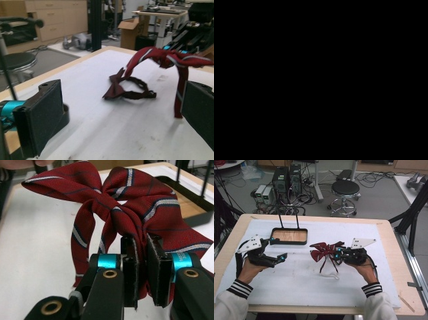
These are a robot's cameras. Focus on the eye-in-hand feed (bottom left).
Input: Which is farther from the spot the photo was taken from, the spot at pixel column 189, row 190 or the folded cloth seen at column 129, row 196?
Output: I think the spot at pixel column 189, row 190.
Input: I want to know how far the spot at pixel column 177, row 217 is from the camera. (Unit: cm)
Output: Depth: 11.8 cm.
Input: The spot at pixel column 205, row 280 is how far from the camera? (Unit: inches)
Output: Estimated at 2.4 in.
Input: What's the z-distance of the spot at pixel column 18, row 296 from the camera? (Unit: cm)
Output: That's 23.5 cm.
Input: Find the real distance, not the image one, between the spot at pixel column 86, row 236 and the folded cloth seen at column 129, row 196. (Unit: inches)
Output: approx 1.8 in
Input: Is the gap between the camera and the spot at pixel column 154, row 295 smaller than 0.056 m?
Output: no
